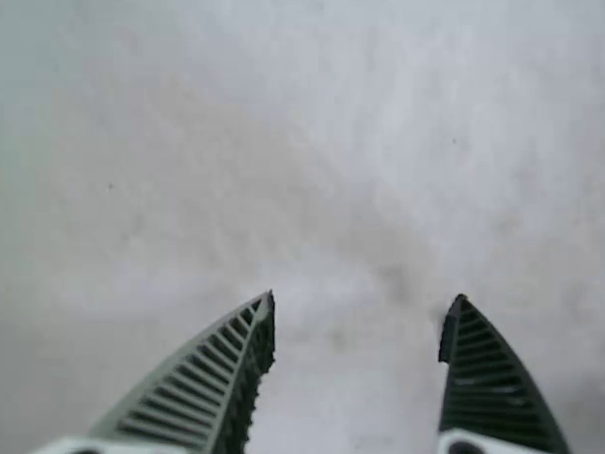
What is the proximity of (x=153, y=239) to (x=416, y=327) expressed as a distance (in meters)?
0.081

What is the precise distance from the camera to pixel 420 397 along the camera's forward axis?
0.137m

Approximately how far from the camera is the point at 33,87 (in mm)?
120

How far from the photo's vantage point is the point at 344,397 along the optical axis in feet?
0.451

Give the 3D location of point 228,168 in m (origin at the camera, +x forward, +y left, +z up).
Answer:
(0.123, 0.020, 0.016)

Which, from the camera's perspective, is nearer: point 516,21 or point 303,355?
point 516,21

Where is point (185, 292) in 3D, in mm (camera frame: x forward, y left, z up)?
(132, 35, -20)

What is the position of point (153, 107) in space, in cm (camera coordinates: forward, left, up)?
(12.0, 4.0, 3.2)

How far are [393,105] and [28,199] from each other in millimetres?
106

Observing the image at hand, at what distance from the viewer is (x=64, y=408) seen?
0.141 meters

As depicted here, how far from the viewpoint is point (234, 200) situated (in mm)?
125

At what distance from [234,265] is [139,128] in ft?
0.151

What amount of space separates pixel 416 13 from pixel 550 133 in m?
0.048

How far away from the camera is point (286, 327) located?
5.24 inches

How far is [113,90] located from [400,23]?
0.254 ft

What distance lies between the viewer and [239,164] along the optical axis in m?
0.123

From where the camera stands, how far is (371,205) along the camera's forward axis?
124 mm

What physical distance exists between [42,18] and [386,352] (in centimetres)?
13.3

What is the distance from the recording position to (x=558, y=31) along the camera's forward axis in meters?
0.113
